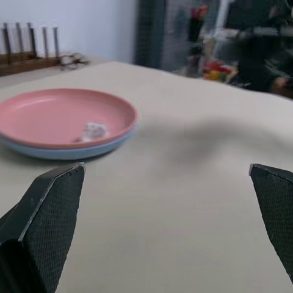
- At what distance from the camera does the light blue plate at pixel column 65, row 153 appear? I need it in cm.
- Approx. 26.6 cm.
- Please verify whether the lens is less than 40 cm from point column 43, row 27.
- No.
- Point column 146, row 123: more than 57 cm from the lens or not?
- No.
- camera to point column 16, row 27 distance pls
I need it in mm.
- Approx. 686 mm.
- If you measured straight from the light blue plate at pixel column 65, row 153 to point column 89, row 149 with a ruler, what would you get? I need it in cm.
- Approx. 2.7 cm.
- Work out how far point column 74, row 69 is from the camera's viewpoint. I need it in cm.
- Approx. 69.0 cm.
